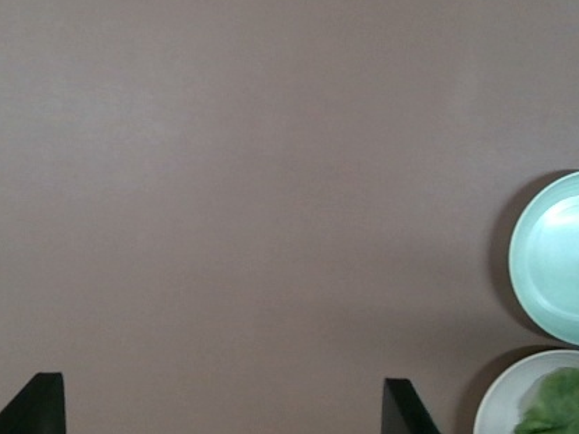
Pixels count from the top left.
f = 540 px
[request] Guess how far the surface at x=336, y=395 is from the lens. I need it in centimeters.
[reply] around 63 centimeters
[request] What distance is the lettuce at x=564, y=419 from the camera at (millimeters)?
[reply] around 637 millimeters
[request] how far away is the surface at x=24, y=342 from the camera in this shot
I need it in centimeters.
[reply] around 61 centimeters
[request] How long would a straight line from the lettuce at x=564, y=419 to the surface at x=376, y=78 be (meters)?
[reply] around 0.44 meters
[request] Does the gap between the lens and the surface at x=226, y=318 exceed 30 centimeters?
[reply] yes
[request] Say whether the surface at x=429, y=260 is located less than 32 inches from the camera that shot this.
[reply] yes
